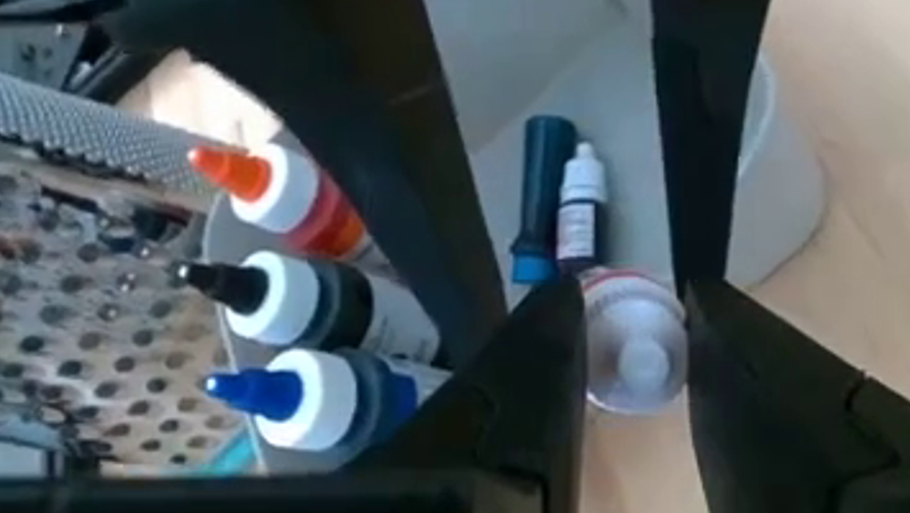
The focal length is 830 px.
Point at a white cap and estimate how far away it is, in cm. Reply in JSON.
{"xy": [273, 324], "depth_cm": 25.4}
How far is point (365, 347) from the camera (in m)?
0.278
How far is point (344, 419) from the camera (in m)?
0.238
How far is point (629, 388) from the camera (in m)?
0.098
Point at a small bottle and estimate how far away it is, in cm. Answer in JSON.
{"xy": [585, 183], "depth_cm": 31.1}
